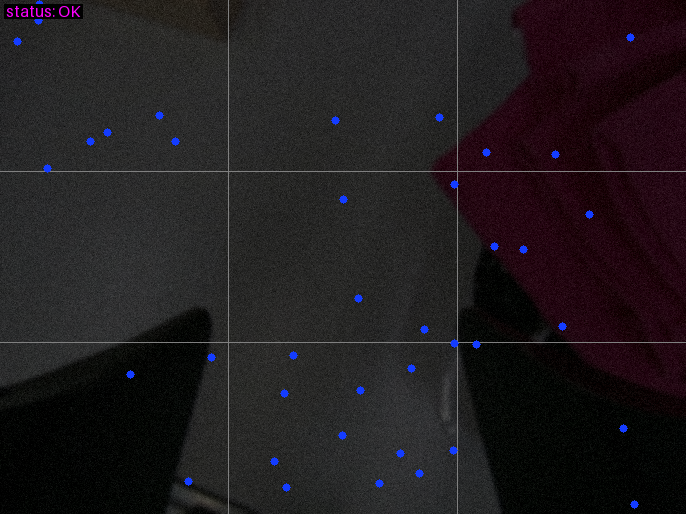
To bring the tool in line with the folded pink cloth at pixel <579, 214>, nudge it right.
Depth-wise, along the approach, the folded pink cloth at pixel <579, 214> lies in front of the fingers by 67 mm.
